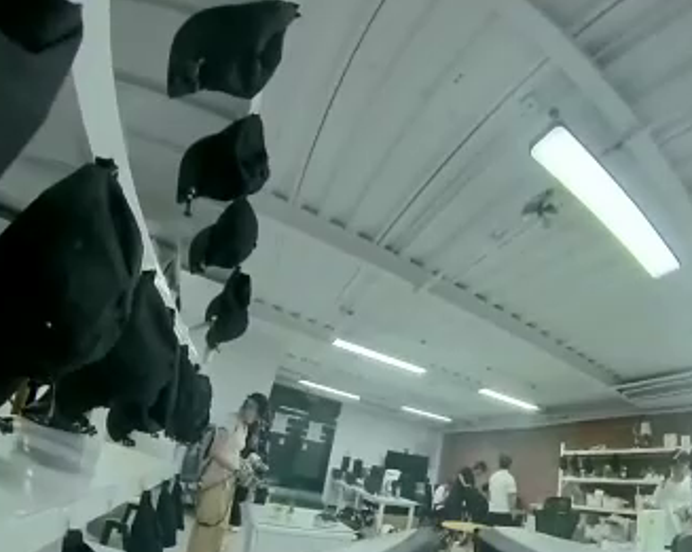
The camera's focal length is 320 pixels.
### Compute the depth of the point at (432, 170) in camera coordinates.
Approximately 1964 mm.

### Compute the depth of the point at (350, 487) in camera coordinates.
Approximately 4018 mm.

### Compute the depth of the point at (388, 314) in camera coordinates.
Approximately 3586 mm.

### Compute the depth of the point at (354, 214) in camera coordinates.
Approximately 2513 mm.

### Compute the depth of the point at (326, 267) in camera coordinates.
Approximately 3195 mm.

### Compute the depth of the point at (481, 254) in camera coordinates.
Approximately 2384 mm.

